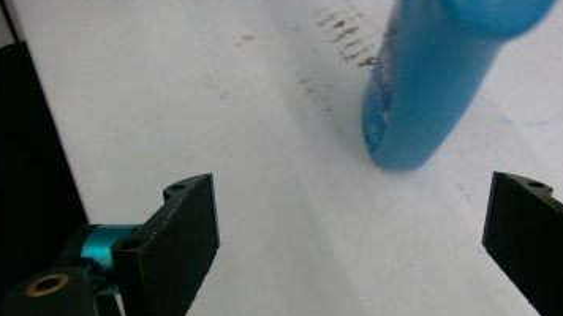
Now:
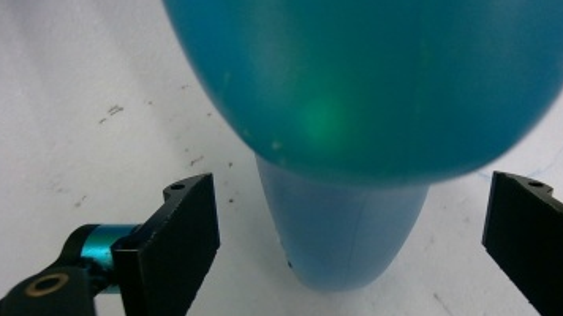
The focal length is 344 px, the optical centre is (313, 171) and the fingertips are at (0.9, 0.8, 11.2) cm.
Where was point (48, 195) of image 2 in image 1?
[202, 88]
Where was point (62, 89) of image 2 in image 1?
[210, 17]
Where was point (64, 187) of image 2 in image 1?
[213, 84]
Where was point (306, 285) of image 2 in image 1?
[376, 165]
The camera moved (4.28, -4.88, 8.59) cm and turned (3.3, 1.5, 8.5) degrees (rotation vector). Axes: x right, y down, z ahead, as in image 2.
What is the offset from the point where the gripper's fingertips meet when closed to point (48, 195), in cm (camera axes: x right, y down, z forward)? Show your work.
In image 1: (202, 88)
Lens distortion: small
With the camera's turn undone = (202, 88) rotated by (-3.3, -1.5, -8.5) degrees = (184, 126)
Parallax in x = 184 − 48 = 136 px
Pixels from centre = 184 − 313 = -129 px
Depth = (focal length × move right − pixels from centre × move ahead) / parallax = (344 × 4.28 − (-129) × 8.59) / 136 = (1472.32 − (-1108.11)) / 136 = 2580.43 / 136 = 19.0 cm
Right of the camera ≈ -14.8 cm
Down from the camera ≈ 1.3 cm
Offset = (right, down, depth) − fingertips = (-14.8, 1.3, 19.0) − (0.9, 0.8, 11.2) = (-15.7, 0.5, 7.8) cm
If I closed now, would that point be between the fingertips? no
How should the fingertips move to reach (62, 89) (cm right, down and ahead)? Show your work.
In image 1: (210, 17)
Lens distortion: small
With the camera's turn undone = (210, 17) rotated by (-3.3, -1.5, -8.5) degrees = (183, 56)
Parallax in x = 183 − 62 = 121 px
Pixels from centre = 183 − 313 = -130 px
Depth = (focal length × move right − pixels from centre × move ahead) / parallax = (344 × 4.28 − (-130) × 8.59) / 121 = (1472.32 − (-1116.7)) / 121 = 2589.02 / 121 = 21.4 cm
Right of the camera ≈ -15.8 cm
Down from the camera ≈ -5.2 cm
Offset = (right, down, depth) − fingertips = (-15.8, -5.2, 21.4) − (0.9, 0.8, 11.2) = (-16.7, -6.0, 10.2) cm
If I closed now, would that point be between the fingertips? no
